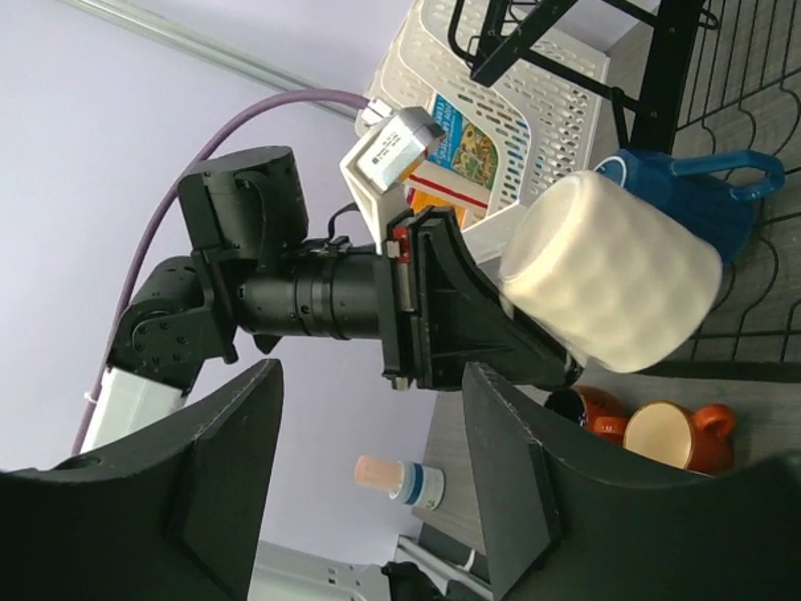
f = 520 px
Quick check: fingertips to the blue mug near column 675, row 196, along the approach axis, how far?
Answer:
22.4cm
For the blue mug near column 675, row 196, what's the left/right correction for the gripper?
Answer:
right: 21.7cm
